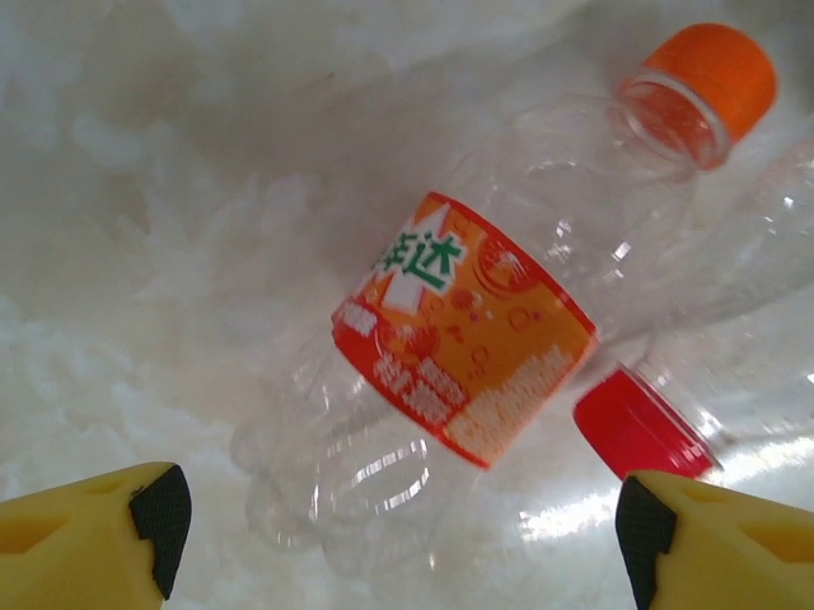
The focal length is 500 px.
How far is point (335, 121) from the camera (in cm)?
14.9
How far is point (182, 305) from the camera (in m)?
0.167
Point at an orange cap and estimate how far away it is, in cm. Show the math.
Position in the image: (710, 57)
Opposite edges: (675, 34), (765, 111)
Size in the image = sqrt((765 - 675)**2 + (111 - 34)**2) = 118 px
Actual size ~ 2.7 cm
Depth = focal length * actual size / size in the image = 500 * 2.7 / 118 = 11.4 cm
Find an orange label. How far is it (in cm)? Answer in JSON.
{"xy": [455, 327], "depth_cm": 10.1}
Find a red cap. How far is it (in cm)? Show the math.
Position in the image: (634, 431)
Opposite edges: (609, 467), (672, 409)
Size in the image = sqrt((672 - 609)**2 + (467 - 409)**2) = 86 px
Actual size ~ 2.0 cm
Depth = focal length * actual size / size in the image = 500 * 2.0 / 86 = 11.6 cm
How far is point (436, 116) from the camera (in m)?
0.145
